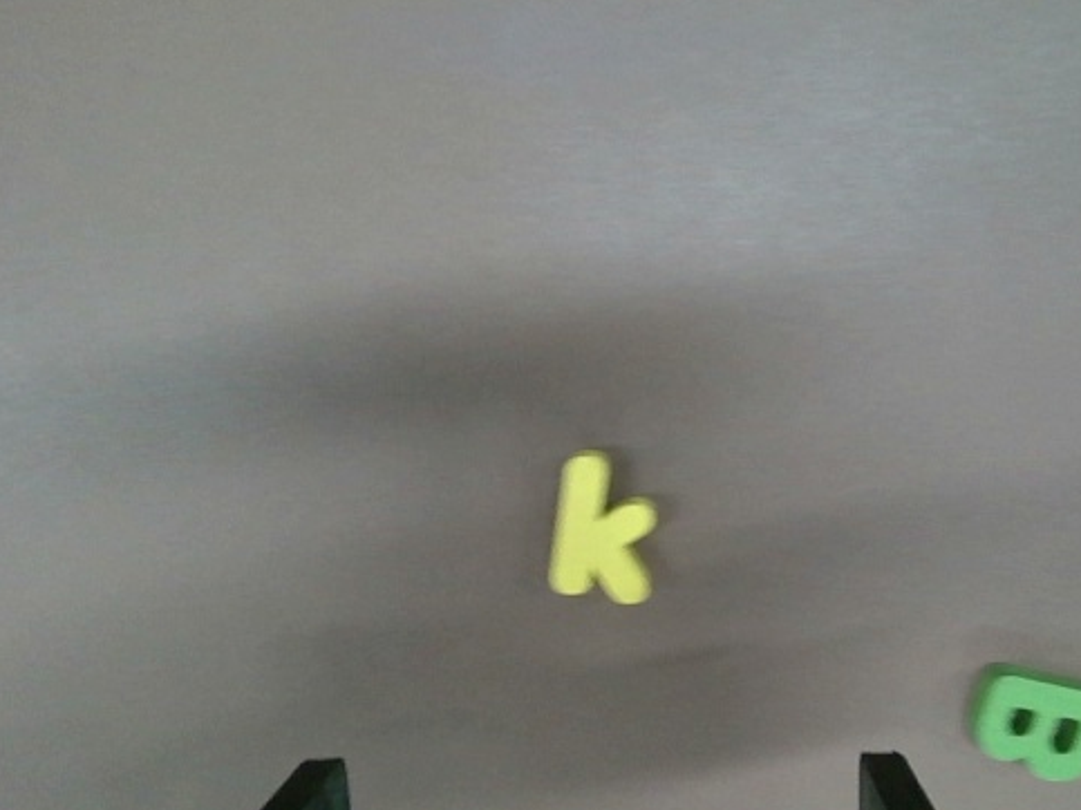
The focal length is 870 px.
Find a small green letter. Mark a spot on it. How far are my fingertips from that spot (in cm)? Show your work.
Where the fingertips would meet: pixel (605, 768), depth ≈ 16.4 cm
Small green letter: pixel (1048, 723), depth ≈ 20.8 cm
Forward = object depth - fingertip depth = 20.8 - 16.4 = 4.4 cm
Right of the fingertips ≈ 10.4 cm
Down from the fingertips ≈ 0.6 cm
Total distance = sqrt(forward^2 + right^2 + down^2) = sqrt(4.4^2 + 10.4^2 + 0.6^2) = 11.3 cm
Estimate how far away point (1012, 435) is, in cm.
20.1
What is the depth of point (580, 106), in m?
0.19
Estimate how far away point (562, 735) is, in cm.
21.7
